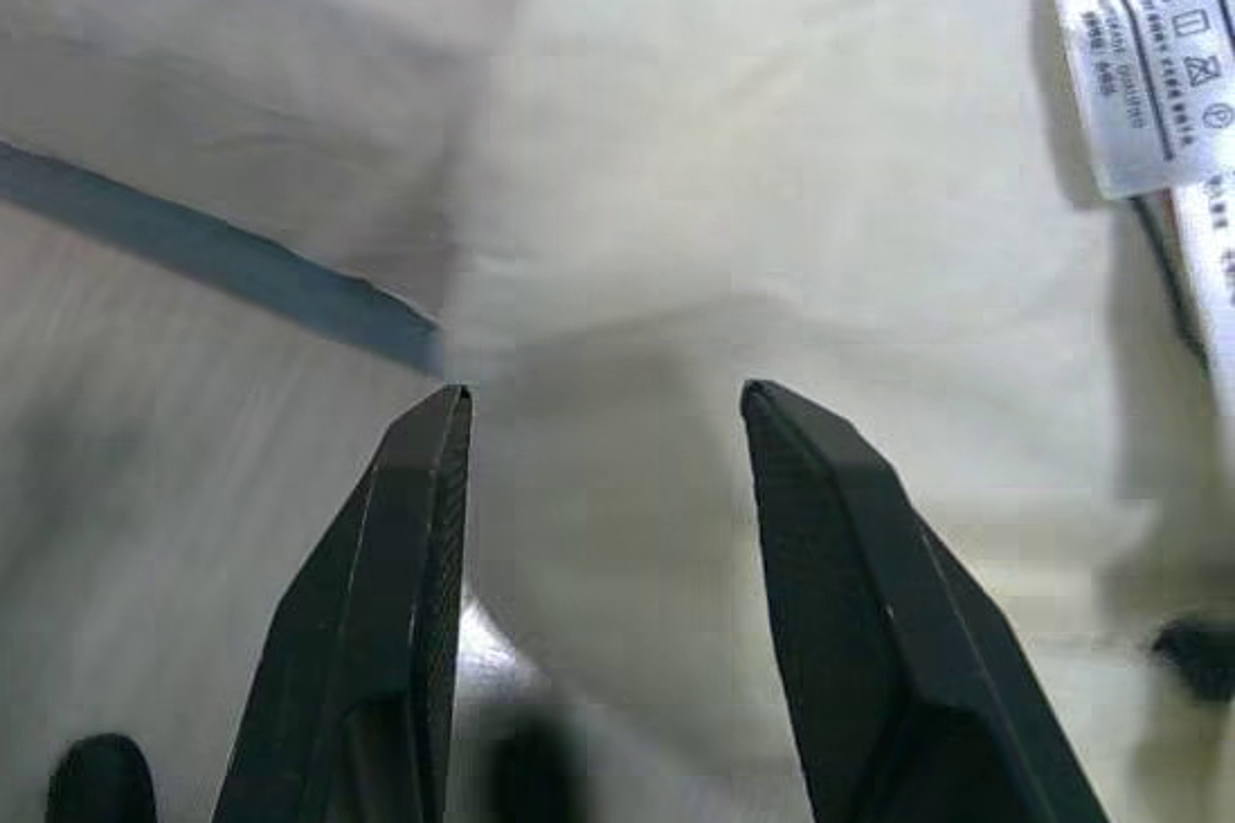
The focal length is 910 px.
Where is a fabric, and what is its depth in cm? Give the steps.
Pixel: (777, 145)
Edge pixels: (453, 306), (1166, 306)
Span in the image = 1166 - 453 = 713 px
True span ≈ 11.5 cm
Depth = focal length · true span / span in the image = 910 · 11.5 / 713 = 14.7 cm
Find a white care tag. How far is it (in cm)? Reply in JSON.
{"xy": [1141, 5], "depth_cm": 14.8}
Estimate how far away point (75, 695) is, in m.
0.59
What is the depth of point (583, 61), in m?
0.16
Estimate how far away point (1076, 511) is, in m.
0.14
